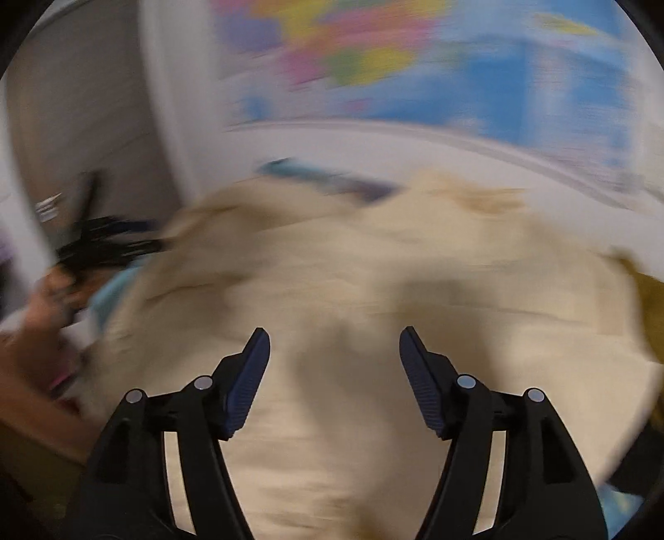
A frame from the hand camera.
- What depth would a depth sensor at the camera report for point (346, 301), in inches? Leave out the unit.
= 9.6
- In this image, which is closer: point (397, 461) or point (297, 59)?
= point (397, 461)
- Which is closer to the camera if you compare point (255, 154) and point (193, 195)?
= point (255, 154)
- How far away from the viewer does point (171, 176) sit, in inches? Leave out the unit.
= 43.8
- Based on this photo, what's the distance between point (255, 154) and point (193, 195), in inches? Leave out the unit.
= 32.3
